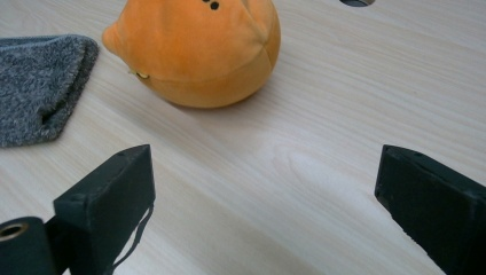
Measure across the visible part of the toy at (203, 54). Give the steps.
True span ≈ 13.6 cm
Edges: (115, 54), (277, 54)
Apparent span = 277 - 115 = 162 px
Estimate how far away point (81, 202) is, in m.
0.058
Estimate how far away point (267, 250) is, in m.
0.179
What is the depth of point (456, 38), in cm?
28.4
